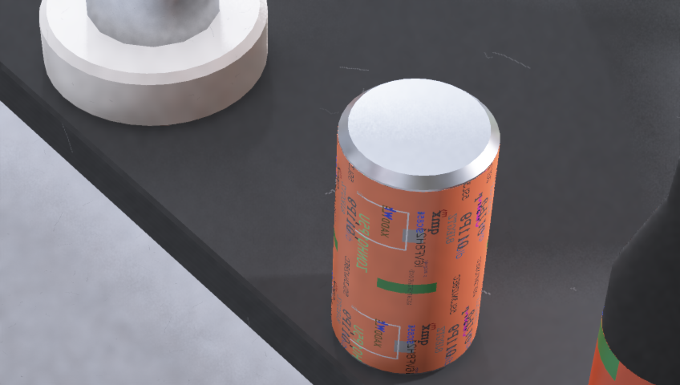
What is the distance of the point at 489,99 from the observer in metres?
0.912

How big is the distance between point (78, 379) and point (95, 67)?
0.804 m

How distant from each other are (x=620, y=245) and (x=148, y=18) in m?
0.254

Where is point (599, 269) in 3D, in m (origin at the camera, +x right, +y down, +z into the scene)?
(0.122, 0.036, 0.829)

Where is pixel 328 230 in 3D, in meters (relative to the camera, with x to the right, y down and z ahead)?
(-0.006, 0.018, 0.842)

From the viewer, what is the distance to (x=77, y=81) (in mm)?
880

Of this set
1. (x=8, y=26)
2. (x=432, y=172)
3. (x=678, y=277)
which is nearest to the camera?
(x=678, y=277)

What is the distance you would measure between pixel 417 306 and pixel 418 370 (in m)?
0.043

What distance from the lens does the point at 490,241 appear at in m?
0.840

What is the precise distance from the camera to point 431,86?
73.3 centimetres

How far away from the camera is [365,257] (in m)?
0.732

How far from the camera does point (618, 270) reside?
63.2cm

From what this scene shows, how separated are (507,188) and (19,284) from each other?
3.072 feet

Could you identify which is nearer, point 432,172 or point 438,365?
point 432,172

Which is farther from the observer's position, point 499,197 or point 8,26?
point 8,26

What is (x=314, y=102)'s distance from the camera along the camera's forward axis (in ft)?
2.974

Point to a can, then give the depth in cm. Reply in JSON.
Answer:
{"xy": [411, 224], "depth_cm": 70.9}

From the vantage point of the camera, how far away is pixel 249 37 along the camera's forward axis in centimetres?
88.9
